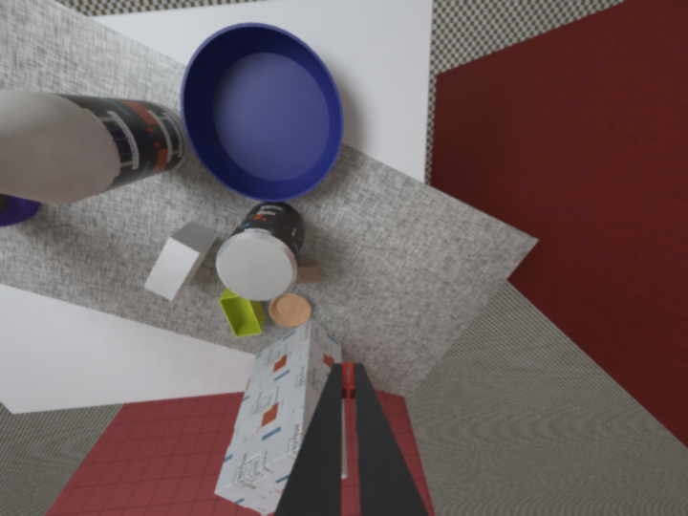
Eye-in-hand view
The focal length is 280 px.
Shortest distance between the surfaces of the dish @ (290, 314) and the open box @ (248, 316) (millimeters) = 12
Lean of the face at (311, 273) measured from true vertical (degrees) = 90
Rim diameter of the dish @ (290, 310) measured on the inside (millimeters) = 55
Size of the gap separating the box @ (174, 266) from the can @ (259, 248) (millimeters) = 38
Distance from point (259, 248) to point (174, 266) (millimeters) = 132
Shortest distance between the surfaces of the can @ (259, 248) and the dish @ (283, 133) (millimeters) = 10
